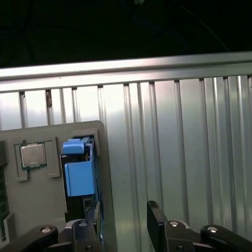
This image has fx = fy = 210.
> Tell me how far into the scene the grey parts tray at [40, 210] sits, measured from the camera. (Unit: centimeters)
31.1 centimeters
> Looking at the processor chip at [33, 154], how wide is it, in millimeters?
33 millimeters
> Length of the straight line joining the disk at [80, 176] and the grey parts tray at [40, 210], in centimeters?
19.4 centimeters
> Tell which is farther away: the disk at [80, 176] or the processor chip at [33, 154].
The processor chip
